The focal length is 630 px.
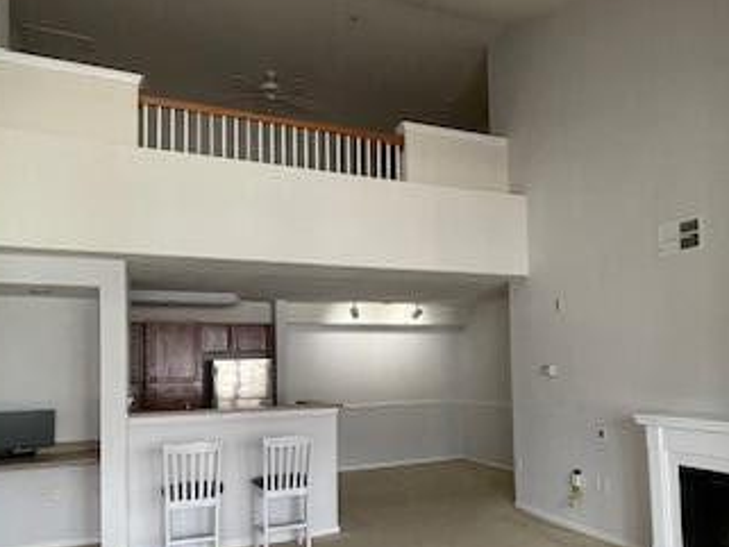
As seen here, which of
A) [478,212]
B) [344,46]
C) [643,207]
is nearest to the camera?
[643,207]

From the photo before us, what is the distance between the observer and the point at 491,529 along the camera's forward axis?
213 inches

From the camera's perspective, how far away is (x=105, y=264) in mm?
5084

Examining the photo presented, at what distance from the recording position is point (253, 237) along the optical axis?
522cm

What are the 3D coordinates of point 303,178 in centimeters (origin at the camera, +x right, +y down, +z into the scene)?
(-48, -78, 546)

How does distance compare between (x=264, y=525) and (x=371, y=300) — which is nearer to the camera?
(x=264, y=525)

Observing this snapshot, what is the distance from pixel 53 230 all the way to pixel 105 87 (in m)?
1.21

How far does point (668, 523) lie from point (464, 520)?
7.34ft

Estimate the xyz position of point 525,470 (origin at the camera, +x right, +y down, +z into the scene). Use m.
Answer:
(1.64, 1.99, 5.99)

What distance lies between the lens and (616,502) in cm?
480

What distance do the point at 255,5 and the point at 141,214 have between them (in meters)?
2.71

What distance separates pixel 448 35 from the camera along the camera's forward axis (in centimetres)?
682

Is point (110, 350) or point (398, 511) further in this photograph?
point (398, 511)

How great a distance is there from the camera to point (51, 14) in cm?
690

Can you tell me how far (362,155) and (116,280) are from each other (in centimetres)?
244

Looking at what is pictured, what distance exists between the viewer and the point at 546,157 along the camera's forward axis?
5863 millimetres

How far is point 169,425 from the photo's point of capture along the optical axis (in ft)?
17.3

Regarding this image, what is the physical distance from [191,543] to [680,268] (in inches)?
174

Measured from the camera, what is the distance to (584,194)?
17.6 ft

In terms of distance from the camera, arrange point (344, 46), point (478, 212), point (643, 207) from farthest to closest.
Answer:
point (344, 46) > point (478, 212) > point (643, 207)

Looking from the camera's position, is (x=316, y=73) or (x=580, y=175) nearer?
(x=580, y=175)

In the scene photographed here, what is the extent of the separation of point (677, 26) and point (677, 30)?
0.04 m

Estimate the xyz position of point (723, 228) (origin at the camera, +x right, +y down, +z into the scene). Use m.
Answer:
(2.46, -0.31, 4.04)
